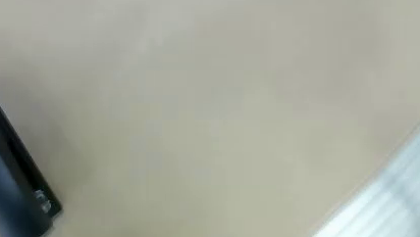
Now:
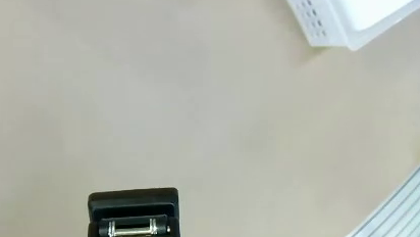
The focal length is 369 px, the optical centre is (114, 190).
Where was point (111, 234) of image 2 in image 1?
moved
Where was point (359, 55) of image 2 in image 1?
out of view
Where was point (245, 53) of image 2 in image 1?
out of view
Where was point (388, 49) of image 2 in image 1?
out of view
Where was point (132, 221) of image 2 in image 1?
moved
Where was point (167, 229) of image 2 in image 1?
on the gripper
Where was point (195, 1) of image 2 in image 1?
out of view
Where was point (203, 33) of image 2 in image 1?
out of view
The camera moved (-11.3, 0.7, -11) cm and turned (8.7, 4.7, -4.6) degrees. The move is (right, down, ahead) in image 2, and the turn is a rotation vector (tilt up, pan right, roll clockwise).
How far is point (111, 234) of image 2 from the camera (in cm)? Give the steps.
In image 1: it moved, so can't triangulate
Depth by eye ≈ 11.4 cm
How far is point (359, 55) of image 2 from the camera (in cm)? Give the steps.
In image 1: out of view, so can't triangulate
Depth by eye ≈ 36.2 cm
